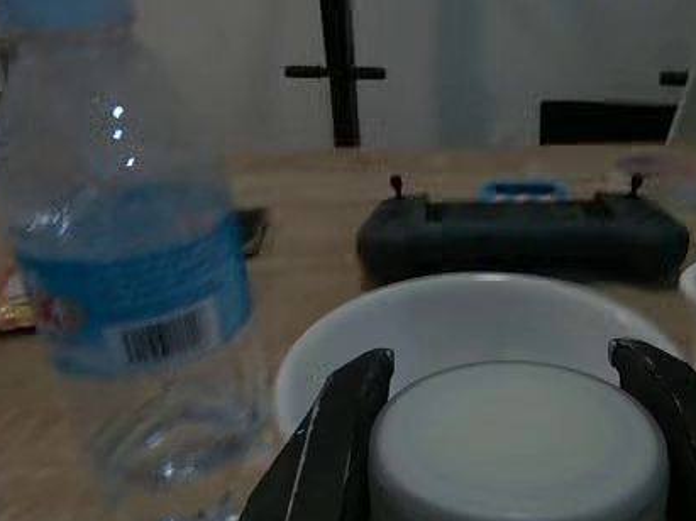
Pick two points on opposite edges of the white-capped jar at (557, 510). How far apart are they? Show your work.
True span ~ 3.2 cm
Endpoints: (371, 510), (666, 510)
Span in pixels = 666 - 371 = 295 px
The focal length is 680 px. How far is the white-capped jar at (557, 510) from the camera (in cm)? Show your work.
Depth = focal length * true span / span in pixels = 680 * 3.2 / 295 = 7.4 cm
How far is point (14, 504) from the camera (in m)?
0.258
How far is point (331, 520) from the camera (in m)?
0.067
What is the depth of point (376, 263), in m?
0.392
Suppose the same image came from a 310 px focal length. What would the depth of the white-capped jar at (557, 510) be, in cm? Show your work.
Depth = focal length * true span / span in pixels = 310 * 3.2 / 295 = 3.4 cm
